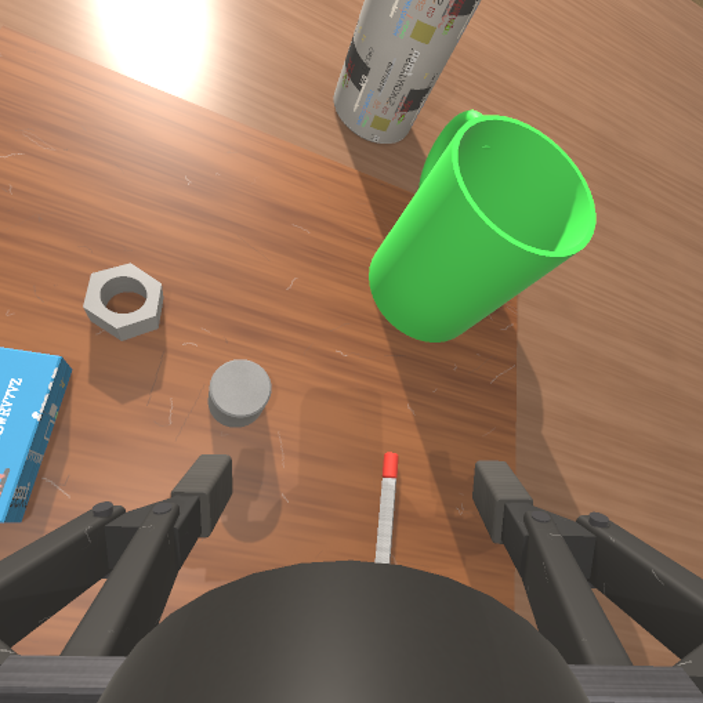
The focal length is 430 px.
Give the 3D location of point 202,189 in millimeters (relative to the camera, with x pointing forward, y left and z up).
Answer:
(274, 93, 101)

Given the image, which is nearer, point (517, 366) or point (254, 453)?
point (254, 453)

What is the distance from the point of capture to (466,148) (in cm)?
23.1

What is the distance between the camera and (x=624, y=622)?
26.5 cm

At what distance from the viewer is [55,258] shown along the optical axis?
0.232 meters

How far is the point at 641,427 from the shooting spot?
326 millimetres

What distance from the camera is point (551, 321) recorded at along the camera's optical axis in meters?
0.335

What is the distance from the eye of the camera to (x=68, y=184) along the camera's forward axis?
0.813ft

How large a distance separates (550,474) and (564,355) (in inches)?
3.68

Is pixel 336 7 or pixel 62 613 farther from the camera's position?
pixel 336 7

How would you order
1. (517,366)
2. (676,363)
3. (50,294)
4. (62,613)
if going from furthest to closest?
(676,363) → (517,366) → (50,294) → (62,613)

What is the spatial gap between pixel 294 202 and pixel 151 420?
0.545ft

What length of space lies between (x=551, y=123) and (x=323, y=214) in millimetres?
292

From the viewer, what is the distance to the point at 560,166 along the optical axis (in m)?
0.230

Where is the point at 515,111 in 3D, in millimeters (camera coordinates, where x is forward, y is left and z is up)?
(418, -161, 235)

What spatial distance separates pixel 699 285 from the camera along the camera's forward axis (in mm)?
417

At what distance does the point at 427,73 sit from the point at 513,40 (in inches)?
10.41
